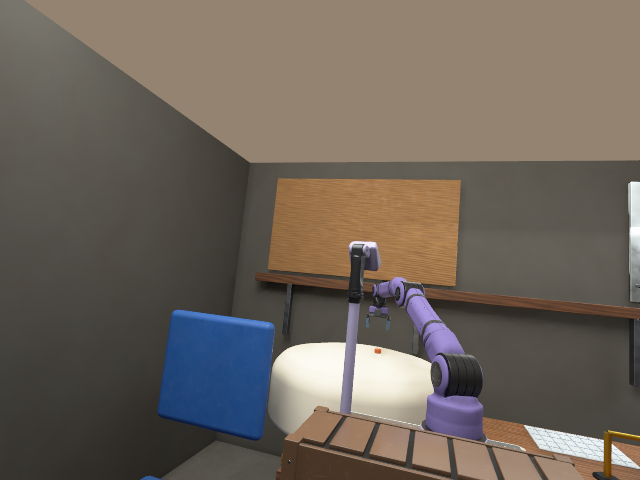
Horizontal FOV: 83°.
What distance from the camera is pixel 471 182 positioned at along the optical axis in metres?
2.71

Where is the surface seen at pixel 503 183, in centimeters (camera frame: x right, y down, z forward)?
(134.1, -41.3, 264.9)

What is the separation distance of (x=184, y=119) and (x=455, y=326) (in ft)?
7.77

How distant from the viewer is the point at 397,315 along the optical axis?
2.74m

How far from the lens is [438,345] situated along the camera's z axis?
45.37 inches

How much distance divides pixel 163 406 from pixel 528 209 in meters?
2.57

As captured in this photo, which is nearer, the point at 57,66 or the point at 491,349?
the point at 57,66

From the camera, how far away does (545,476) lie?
630mm

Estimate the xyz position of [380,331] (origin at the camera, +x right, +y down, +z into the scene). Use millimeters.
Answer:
(460, 696, 2758)

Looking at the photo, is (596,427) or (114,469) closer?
(114,469)

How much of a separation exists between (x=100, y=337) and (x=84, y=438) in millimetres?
504

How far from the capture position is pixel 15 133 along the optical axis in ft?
4.79

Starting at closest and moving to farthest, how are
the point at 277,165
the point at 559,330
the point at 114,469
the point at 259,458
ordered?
1. the point at 114,469
2. the point at 559,330
3. the point at 259,458
4. the point at 277,165

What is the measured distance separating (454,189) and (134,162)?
7.109 feet

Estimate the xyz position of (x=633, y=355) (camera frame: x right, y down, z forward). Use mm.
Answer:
(1908, 703, 2206)

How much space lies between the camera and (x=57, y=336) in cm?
167.6

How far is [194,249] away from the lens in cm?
260.1

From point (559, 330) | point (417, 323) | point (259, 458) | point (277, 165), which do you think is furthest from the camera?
point (277, 165)

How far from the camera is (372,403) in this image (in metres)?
1.44

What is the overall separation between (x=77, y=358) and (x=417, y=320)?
163.6 centimetres

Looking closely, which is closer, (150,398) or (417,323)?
(417,323)

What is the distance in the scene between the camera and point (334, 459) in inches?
25.12

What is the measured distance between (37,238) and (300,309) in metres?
1.85
